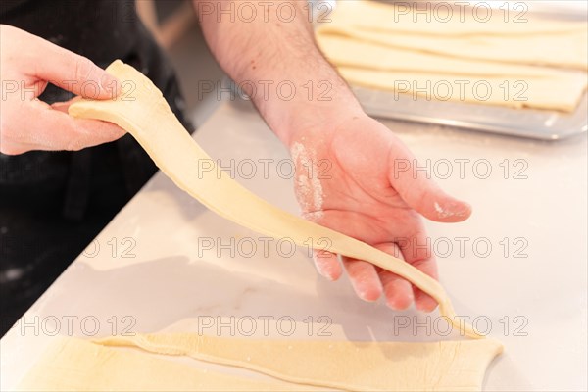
depth to the raw puff pastry dough near 224,189 - 73.8 cm
